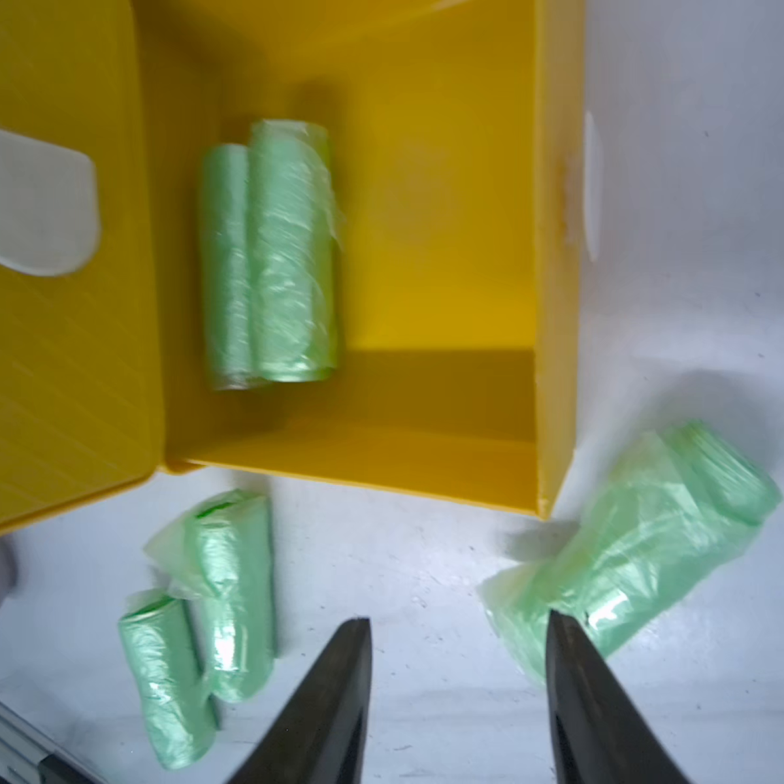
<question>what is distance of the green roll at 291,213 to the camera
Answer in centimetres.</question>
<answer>19.2cm</answer>
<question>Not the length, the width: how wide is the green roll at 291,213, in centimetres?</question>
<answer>3.7cm</answer>
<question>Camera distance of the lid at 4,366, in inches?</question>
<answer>5.3in</answer>
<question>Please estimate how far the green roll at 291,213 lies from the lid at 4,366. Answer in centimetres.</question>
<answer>11.0cm</answer>
